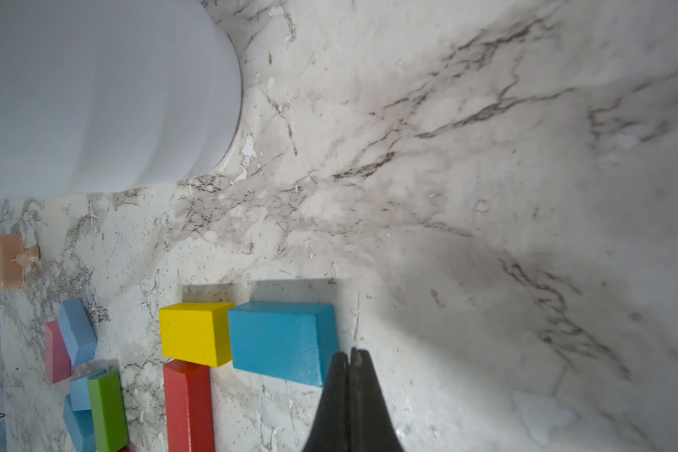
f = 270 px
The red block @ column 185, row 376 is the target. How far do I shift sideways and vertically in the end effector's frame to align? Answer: Left: 9.9 cm, down: 6.7 cm.
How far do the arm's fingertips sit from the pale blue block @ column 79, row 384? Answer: About 32.5 cm.
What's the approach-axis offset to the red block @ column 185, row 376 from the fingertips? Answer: About 4.2 cm.
